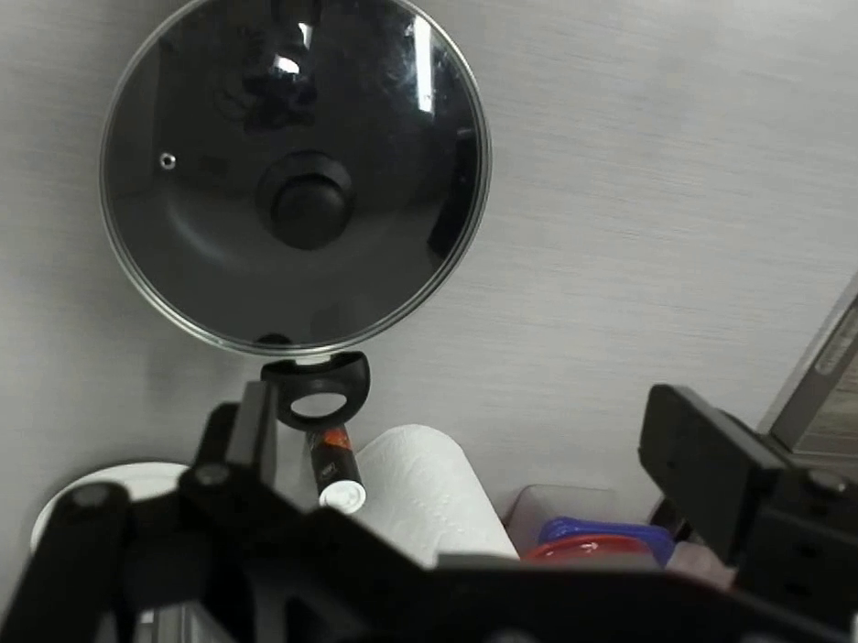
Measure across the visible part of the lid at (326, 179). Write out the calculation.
Actual span ≈ 24.6 cm
Endpoints: (100, 179), (489, 179)
Span in the image = 489 - 100 = 389 px
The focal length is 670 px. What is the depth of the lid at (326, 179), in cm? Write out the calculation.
Distance = focal length · actual span / span in the image = 670 · 24.6 / 389 = 42.4 cm
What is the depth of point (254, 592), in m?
0.100
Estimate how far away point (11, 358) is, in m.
0.588
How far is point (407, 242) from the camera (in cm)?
46.4
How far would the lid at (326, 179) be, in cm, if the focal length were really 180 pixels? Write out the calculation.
Distance = focal length · actual span / span in the image = 180 · 24.6 / 389 = 11.4 cm
